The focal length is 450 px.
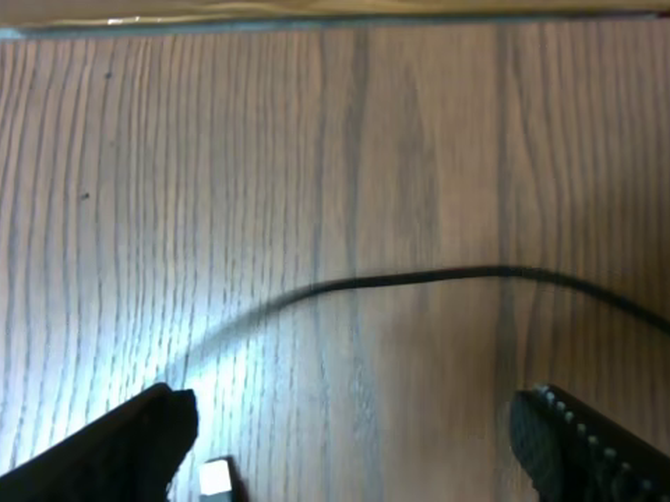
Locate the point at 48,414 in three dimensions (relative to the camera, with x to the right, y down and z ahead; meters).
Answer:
(-0.138, 0.079, 0.222)

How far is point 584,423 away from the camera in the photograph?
0.07 meters

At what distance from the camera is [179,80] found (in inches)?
9.29

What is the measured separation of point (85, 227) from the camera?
9.15 inches

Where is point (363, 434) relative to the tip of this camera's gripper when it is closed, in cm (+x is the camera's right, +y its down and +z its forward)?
(0.9, 4.8, 10.6)

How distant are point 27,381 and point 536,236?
0.830 feet

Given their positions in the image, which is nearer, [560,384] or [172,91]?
[560,384]

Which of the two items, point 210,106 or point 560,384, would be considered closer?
point 560,384

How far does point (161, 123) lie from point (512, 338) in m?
0.20

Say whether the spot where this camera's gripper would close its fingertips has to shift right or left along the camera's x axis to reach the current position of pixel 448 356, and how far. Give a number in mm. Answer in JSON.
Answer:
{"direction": "right", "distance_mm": 47}

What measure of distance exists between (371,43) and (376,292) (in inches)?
4.84

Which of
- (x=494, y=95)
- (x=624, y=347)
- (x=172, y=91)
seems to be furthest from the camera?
(x=172, y=91)

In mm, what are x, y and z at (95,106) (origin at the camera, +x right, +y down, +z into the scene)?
(-124, -75, 241)

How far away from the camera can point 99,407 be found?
219mm

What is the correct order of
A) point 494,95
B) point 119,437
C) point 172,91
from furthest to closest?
point 172,91 → point 494,95 → point 119,437

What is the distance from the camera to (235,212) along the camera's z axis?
223mm

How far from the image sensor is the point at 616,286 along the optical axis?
0.19 metres

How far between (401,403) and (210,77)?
18.5 cm

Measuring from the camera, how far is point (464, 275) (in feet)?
0.67

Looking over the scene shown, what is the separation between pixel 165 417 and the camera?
92 millimetres

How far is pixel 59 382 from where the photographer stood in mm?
223

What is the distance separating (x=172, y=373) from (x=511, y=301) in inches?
6.30

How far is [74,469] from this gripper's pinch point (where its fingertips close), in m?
0.05

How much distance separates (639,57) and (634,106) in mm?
25

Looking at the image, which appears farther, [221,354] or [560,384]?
[221,354]

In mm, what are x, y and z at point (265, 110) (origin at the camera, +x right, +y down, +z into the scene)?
(-34, -70, 227)

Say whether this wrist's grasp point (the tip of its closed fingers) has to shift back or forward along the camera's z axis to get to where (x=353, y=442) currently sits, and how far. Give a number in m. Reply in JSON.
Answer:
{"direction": "forward", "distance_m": 0.106}
